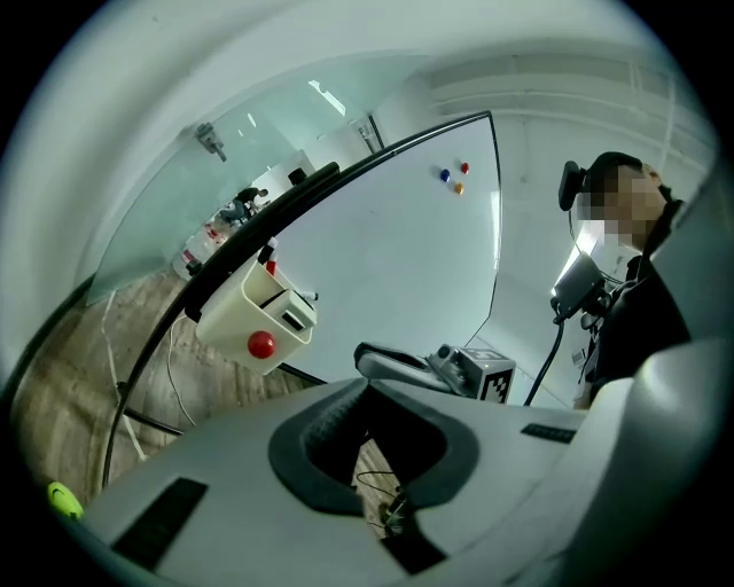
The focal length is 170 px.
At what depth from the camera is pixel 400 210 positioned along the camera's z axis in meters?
0.323

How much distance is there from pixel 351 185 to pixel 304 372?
40.7 centimetres

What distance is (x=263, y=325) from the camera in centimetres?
17.3

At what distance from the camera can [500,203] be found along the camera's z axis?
0.533 m

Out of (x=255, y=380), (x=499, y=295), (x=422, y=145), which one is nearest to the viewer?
(x=422, y=145)

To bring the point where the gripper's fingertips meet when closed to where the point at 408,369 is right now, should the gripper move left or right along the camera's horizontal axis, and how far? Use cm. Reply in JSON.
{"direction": "right", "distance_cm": 3.3}

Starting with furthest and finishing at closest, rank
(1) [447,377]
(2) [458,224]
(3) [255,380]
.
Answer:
1. (3) [255,380]
2. (2) [458,224]
3. (1) [447,377]

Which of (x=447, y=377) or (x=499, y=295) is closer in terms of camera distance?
(x=447, y=377)

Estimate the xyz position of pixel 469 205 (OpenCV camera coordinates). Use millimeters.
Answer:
(300, -254, 433)

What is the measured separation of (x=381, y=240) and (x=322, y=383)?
398 mm

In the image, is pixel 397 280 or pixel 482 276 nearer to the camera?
pixel 397 280

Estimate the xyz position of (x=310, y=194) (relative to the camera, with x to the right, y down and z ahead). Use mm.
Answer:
(-82, -142, 223)

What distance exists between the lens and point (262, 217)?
0.664ft

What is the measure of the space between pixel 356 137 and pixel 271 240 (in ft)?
12.539

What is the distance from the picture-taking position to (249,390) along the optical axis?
1.106 meters

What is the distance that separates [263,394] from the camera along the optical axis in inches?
47.43

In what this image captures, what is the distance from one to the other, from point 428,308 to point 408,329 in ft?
0.304

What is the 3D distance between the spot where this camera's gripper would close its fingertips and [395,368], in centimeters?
5.0

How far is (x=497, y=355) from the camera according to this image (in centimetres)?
18.3

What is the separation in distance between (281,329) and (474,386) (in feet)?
0.739

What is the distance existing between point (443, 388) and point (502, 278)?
4.292 feet

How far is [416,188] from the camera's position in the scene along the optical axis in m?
0.318

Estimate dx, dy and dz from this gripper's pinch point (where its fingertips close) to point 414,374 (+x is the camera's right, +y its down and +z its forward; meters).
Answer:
(0.038, 0.026, 0.046)

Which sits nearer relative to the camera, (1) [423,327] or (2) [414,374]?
(2) [414,374]

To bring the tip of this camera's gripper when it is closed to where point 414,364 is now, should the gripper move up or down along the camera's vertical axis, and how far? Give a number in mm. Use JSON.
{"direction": "down", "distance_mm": 41}

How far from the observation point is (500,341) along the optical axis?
51.27 inches

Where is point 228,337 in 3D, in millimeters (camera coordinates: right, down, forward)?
(-152, 50, 158)
